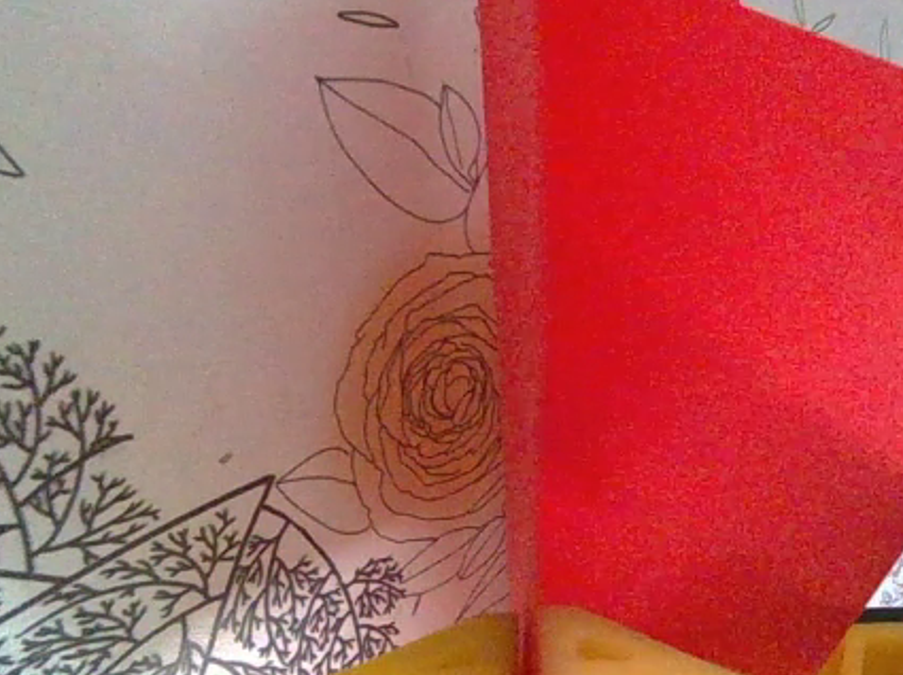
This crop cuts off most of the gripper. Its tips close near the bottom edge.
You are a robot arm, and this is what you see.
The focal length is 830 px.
aim check on the red paper at column 740, row 325, tolerance 0.8 inches
Write 1 for yes and 0 for no. 0
how far is the red paper at column 740, row 325 in front of gripper along the direction its pointing
(in inches) Round it. Just the number. 1
